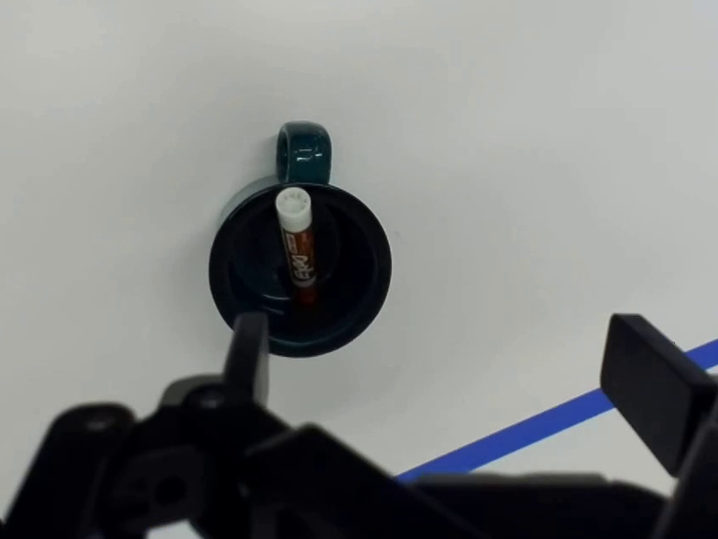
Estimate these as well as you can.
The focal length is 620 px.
- depth at pixel (x=244, y=301): 14.3 inches
- distance camera to pixel (x=296, y=384): 18.3 inches
- range pixel (x=521, y=276) to pixel (x=391, y=185): 5.1 inches
- range pixel (x=326, y=391) to pixel (x=244, y=301): 5.4 inches
- pixel (x=681, y=427) observed depth: 5.2 inches
- pixel (x=391, y=185) vs pixel (x=76, y=417) nearer camera: pixel (x=76, y=417)
- viewer distance to pixel (x=521, y=276): 19.3 inches
